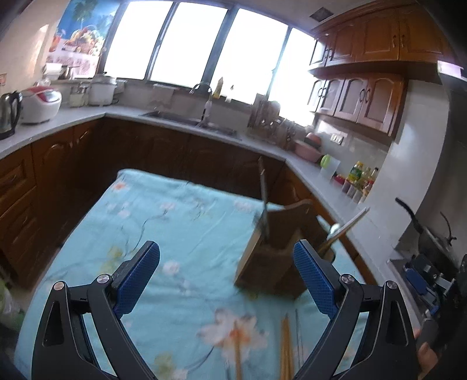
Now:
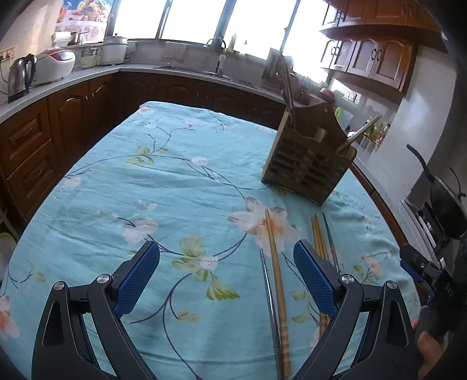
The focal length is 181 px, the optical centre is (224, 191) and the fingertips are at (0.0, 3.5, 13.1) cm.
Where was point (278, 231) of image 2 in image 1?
[245, 340]
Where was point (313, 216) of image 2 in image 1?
[283, 316]
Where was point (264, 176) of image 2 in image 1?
[236, 280]
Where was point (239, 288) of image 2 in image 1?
out of view
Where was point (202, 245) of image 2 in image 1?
[173, 361]
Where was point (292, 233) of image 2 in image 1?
[258, 340]
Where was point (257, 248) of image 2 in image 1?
[223, 360]
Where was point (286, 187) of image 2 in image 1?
[259, 287]
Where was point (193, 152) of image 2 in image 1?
[165, 253]
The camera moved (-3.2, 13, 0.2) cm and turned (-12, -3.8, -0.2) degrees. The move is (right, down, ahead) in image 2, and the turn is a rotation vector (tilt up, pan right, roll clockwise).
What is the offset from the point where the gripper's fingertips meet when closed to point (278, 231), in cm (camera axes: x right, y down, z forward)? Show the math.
Same point in image 1: (245, 340)
Lens distortion: too large to triangulate
Estimated depth ~ 25.2 cm
Right of the camera ~ 7.9 cm
Down from the camera ~ 5.7 cm
From the fingertips = (right, down, depth) - fingertips = (7.9, 5.7, 25.2) - (0.0, 3.5, 13.1) = (7.9, 2.2, 12.1) cm
Between the fingers? no
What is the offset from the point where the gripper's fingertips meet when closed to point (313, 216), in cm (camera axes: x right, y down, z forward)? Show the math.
Same point in image 1: (283, 316)
Lens distortion: too large to triangulate
Estimated depth ~ 30.1 cm
Right of the camera ~ 16.2 cm
Down from the camera ~ 4.4 cm
From the fingertips = (right, down, depth) - fingertips = (16.2, 4.4, 30.1) - (0.0, 3.5, 13.1) = (16.2, 0.9, 17.0) cm
Between the fingers? no
